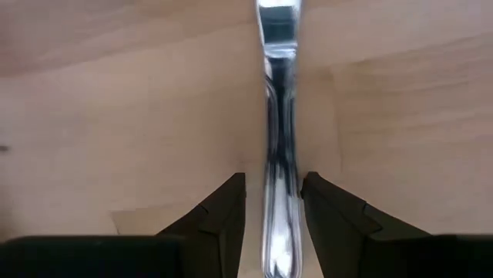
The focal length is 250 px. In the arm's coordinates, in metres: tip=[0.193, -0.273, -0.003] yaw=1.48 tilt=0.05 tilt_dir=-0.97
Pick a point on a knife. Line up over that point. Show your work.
Knife: pixel (276, 139)
Where the gripper would land: (271, 183)
Error right in the image ≈ 0.001 m
Error up in the image ≈ 0.020 m
Image right, in the arm's axes = (cos(yaw), sin(yaw)) = (cos(1.48), sin(1.48)) = (0.091, 0.996)
Image up, in the arm's axes = (-sin(yaw), cos(yaw)) = (-0.996, 0.091)
Move = error right × image right + error up × image up = 0.001 × (0.091, 0.996) + 0.020 × (-0.996, 0.091) = (-0.020, 0.003) m
Goal = tip + move = (0.193, -0.273) + (-0.020, 0.003) = (0.173, -0.270) m
Distance to move = √((-0.020)² + 0.003²) = 0.02022 m
Lined up to begin with (within 0.02 m)? 0.02022 ≥ 0.02, so no
